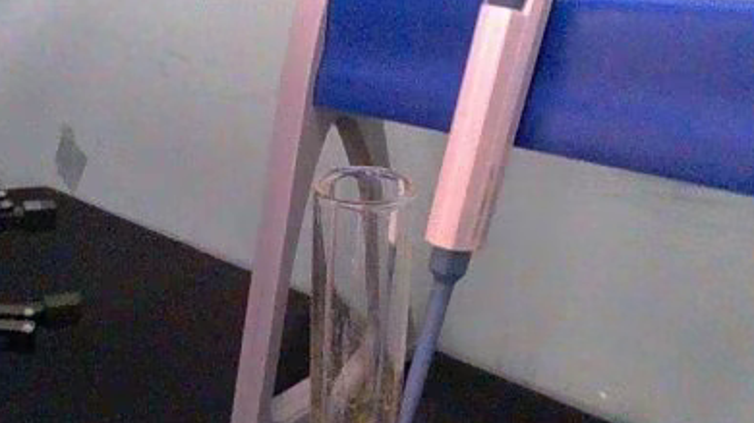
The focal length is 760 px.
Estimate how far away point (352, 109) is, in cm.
38.5
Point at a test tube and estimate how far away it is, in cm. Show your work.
Location: (343, 377)
Edge pixels: (312, 395), (399, 396)
Apparent size = √((399 − 312)² + (396 − 395)²) = 87 px
Physical size ≈ 1.5 cm
Distance = focal length × physical size / apparent size = 760 × 1.5 / 87 = 13.1 cm
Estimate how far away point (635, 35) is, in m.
0.291
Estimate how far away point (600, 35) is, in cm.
30.0
